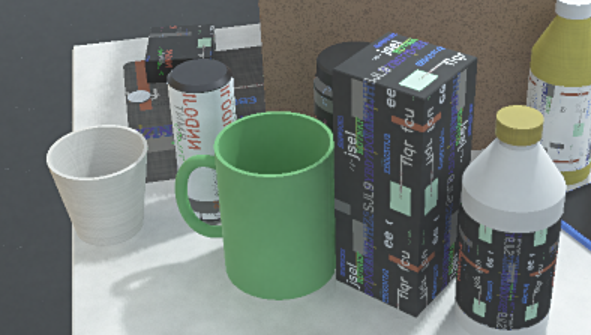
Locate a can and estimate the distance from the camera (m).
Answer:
(200,123), 0.771 m

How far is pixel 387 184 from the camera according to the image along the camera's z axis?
676 mm

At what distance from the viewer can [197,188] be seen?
0.808m

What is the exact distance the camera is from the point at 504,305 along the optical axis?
0.678m

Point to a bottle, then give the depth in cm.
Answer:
(509, 233), 64.3 cm

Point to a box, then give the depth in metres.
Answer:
(401,167), 0.660 metres

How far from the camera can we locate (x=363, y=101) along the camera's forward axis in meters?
0.653

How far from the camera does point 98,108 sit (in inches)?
39.26

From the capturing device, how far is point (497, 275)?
26.19 inches

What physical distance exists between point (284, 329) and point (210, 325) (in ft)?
0.182

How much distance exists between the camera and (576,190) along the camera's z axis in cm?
83.6

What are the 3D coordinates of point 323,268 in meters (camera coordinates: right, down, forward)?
(0.021, 0.077, 0.748)

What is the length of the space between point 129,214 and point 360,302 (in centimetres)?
20.5

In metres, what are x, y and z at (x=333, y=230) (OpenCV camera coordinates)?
(0.029, 0.048, 0.747)

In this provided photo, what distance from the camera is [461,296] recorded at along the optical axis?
703 mm

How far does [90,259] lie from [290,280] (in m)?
0.175
